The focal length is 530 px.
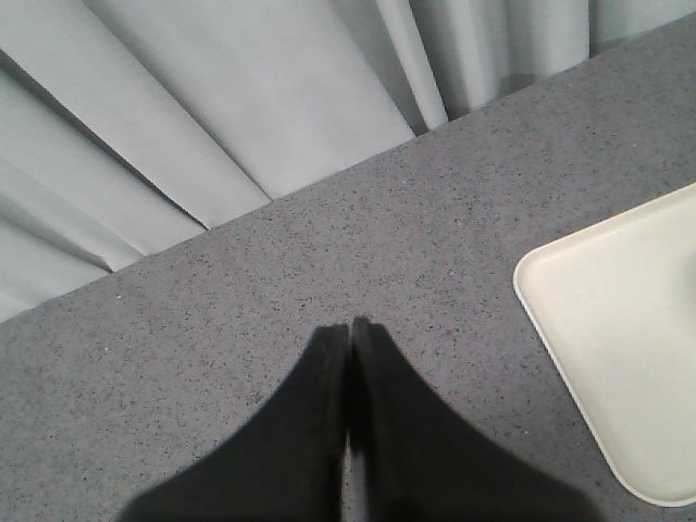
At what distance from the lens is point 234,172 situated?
605 mm

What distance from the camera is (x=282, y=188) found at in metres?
0.653

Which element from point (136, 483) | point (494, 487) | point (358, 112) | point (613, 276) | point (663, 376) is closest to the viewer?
point (494, 487)

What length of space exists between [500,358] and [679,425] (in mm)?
133

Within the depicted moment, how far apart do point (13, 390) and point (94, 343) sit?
0.366ft

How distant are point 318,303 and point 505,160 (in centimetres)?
24.9

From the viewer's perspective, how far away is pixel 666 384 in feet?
1.320

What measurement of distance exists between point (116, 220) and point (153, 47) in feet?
0.680

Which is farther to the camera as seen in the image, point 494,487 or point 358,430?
point 358,430

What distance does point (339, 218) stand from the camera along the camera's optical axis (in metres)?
0.604

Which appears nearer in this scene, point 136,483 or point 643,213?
point 643,213

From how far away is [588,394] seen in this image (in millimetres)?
416

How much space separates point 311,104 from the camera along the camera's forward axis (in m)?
0.562

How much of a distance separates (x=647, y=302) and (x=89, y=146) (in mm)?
530

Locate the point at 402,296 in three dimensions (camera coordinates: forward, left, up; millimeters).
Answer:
(522, -53, -58)

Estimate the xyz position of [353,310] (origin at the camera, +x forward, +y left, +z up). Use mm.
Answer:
(532, -5, -74)

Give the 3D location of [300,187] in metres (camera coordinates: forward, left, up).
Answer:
(0.652, 0.059, 0.060)

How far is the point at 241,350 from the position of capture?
0.552 meters

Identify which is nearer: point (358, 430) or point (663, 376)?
point (358, 430)

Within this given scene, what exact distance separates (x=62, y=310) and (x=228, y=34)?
417mm

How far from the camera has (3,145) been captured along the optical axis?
1.622ft

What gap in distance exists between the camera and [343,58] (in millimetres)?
527

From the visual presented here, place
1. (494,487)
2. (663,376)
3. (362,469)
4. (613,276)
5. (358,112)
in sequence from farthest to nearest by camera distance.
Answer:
(358,112) → (613,276) → (663,376) → (362,469) → (494,487)
